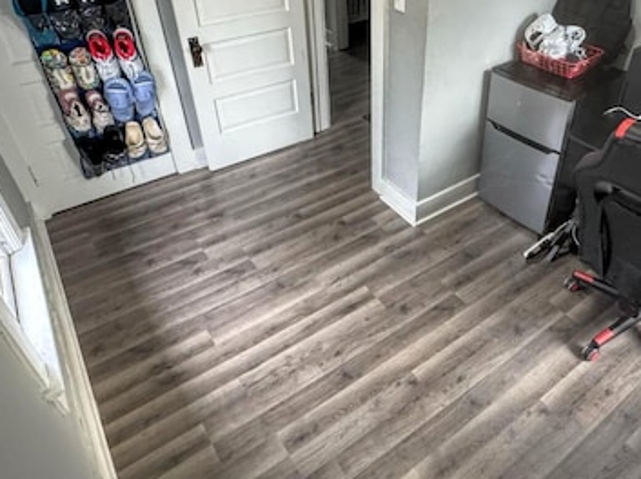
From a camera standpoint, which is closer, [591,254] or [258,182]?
[591,254]

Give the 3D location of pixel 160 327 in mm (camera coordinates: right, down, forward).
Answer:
(-655, 355, 2366)

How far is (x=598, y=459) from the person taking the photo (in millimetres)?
1748

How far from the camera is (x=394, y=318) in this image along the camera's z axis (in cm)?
228

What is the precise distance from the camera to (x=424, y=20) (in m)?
2.07

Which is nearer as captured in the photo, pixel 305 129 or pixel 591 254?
pixel 591 254

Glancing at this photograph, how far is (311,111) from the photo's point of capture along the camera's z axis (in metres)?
3.35

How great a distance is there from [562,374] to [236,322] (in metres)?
1.38

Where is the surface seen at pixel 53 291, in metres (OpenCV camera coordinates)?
(-1.12, 0.20, 2.43)

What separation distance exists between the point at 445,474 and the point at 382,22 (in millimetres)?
1904

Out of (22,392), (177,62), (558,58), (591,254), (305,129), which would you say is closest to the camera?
(22,392)

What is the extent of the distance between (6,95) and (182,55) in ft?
2.69

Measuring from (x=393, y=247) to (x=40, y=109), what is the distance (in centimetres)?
188

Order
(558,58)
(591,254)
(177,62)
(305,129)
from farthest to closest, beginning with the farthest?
(305,129)
(177,62)
(558,58)
(591,254)

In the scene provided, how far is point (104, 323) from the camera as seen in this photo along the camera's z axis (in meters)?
2.41

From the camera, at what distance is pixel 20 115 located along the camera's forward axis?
8.69 ft

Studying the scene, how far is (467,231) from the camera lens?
2670 millimetres

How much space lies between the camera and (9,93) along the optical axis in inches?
102

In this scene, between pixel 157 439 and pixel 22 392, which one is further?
pixel 157 439

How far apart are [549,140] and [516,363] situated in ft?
3.32

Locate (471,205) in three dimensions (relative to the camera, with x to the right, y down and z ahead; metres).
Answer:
(0.88, -0.20, 2.83)

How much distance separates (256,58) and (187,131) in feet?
1.99

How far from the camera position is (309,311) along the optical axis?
92.7 inches
